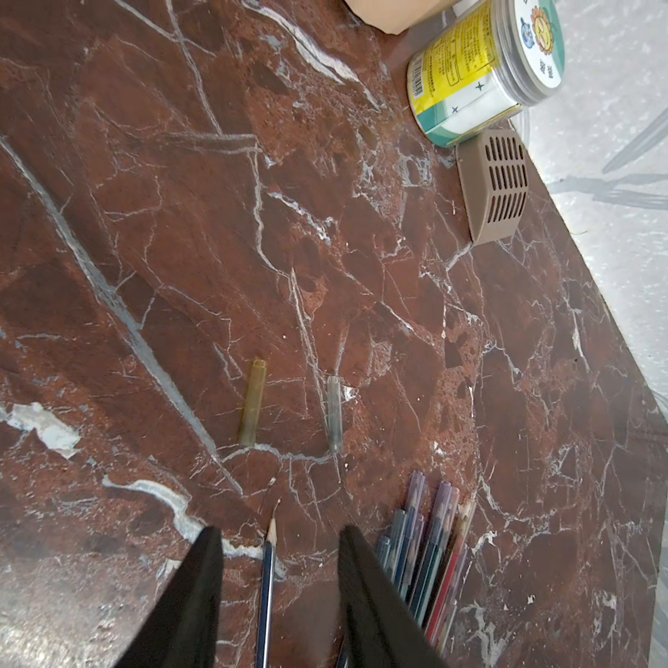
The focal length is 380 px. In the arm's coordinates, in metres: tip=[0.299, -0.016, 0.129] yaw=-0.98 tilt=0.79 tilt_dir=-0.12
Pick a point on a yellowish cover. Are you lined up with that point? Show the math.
Yellowish cover: pixel (253, 403)
Where the gripper would land, going straight down: (153, 456)
Offset right in the image ≈ 0.055 m
Offset up in the image ≈ 0.023 m
Image right, in the arm's axes = (cos(yaw), sin(yaw)) = (cos(-0.98), sin(-0.98)) = (0.557, -0.830)
Image up, in the arm's axes = (-sin(yaw), cos(yaw)) = (0.830, 0.557)
Move = offset right * image right + offset up * image up = 0.055 * (0.557, -0.830) + 0.023 * (0.830, 0.557) = (0.050, -0.033) m
Goal = tip + move = (0.299, -0.016) + (0.050, -0.033) = (0.349, -0.049) m
Length of the move = sqrt(0.050^2 + (-0.033)^2) = 0.060 m
Lined up (within 0.02 m)? 0.060 >= 0.02, so no
